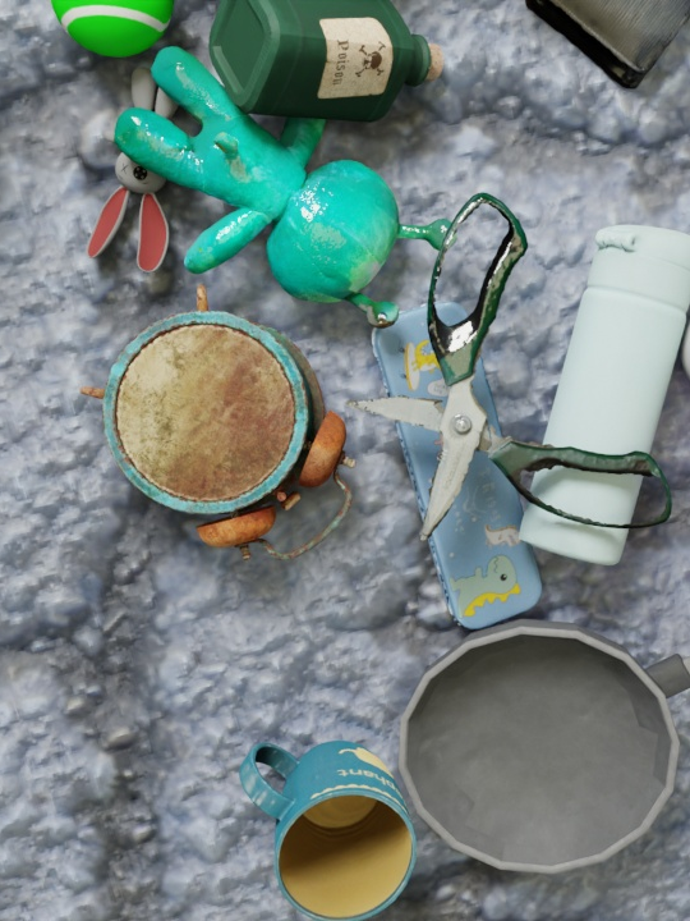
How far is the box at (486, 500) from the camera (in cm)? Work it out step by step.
Edges: (411, 308), (500, 622)
Real size ≈ 20.5 cm
Apparent size = √((500 - 411)² + (622 - 308)²) = 326 px
Focal length ≈ 1170 px
Distance from the camera = focal length × real size / apparent size = 1170 × 20.5 / 326 = 73.6 cm
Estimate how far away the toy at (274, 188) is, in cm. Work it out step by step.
Edges: (154, 76), (449, 225)
Real size ≈ 18.7 cm
Apparent size = √((449 - 154)² + (225 - 76)²) = 330 px
Distance from the camera = focal length × real size / apparent size = 1170 × 18.7 / 330 = 66.3 cm
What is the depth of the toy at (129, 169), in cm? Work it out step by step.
Edges: (144, 66), (94, 256)
Real size ≈ 11.3 cm
Apparent size = √((144 - 94)² + (256 - 66)²) = 196 px
Distance from the camera = focal length × real size / apparent size = 1170 × 11.3 / 196 = 67.5 cm
